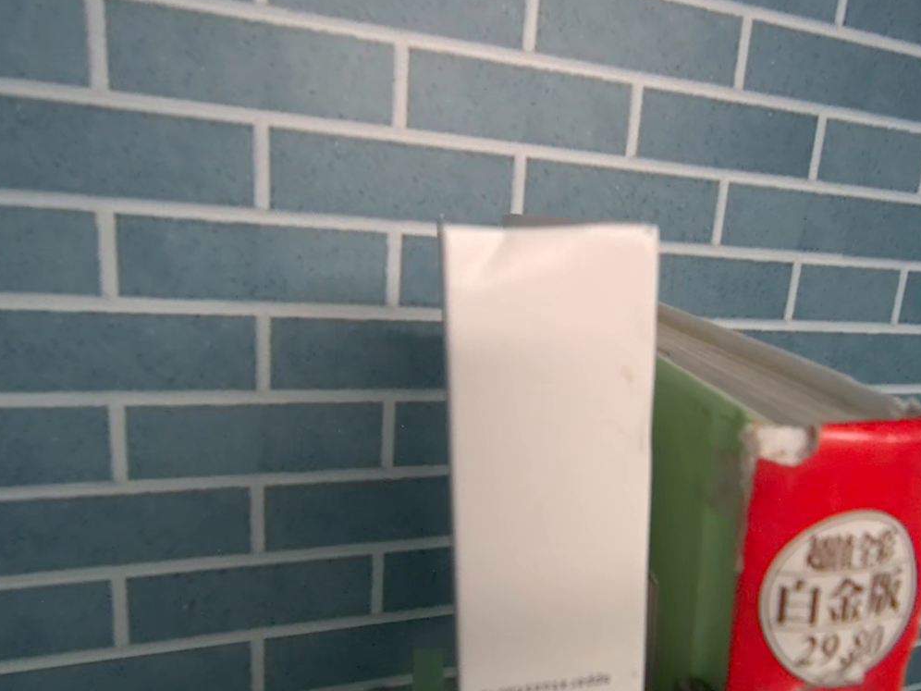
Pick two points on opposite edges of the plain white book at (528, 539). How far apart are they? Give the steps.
Actual span ≈ 2.7 cm
Edges: (454, 539), (647, 539)
Span in pixels = 647 - 454 = 193 px
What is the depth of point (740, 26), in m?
0.352
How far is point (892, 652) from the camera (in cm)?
9.4
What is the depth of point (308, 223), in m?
0.301
